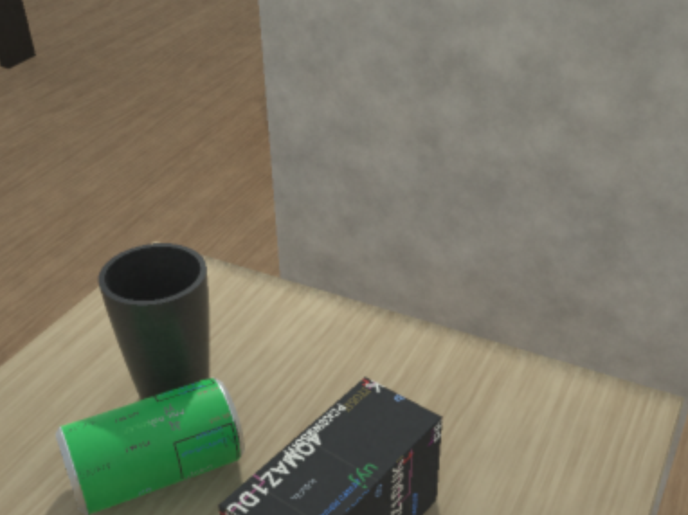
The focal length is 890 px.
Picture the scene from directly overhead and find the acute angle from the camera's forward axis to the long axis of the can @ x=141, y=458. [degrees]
65
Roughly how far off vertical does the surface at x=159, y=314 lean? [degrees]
2
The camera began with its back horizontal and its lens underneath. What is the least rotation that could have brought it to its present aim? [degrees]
55
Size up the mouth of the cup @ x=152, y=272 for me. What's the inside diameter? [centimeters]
7.0
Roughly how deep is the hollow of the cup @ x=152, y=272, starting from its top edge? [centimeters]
12.0
